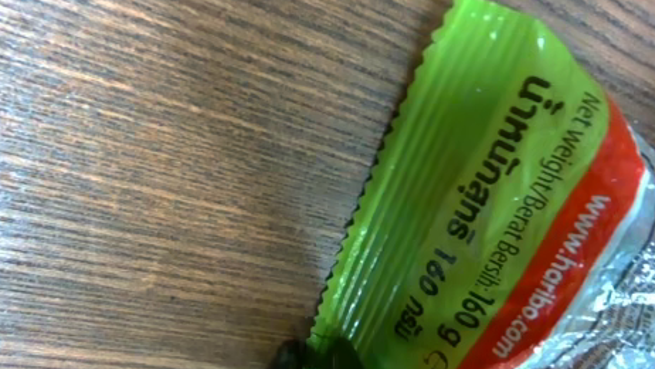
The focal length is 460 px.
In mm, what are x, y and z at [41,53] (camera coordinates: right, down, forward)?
(-39, -18, 63)

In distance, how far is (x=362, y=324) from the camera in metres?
0.093

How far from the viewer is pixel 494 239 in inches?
3.36

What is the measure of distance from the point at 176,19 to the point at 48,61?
1.9 cm

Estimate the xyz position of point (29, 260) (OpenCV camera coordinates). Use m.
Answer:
(-0.049, 0.012, 0.074)

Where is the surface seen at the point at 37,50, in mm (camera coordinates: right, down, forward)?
(-40, -18, 63)

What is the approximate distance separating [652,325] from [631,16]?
69 millimetres

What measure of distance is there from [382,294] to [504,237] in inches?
1.00

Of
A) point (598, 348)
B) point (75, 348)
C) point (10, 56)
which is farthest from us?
point (598, 348)

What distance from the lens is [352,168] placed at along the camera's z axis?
3.24 inches

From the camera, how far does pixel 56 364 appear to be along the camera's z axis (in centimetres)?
8.2

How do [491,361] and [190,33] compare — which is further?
[491,361]

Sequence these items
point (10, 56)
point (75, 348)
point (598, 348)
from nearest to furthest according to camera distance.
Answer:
point (10, 56) → point (75, 348) → point (598, 348)

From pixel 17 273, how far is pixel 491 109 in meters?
0.084

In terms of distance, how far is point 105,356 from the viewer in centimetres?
8.4

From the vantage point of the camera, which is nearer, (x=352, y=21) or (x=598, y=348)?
(x=352, y=21)

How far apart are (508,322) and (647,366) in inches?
1.98

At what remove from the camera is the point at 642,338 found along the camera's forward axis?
0.106m

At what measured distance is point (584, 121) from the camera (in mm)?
81

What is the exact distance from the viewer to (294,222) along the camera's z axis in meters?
0.084

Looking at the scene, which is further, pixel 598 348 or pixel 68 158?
pixel 598 348

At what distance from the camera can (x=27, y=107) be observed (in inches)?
2.56

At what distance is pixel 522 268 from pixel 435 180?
24 millimetres
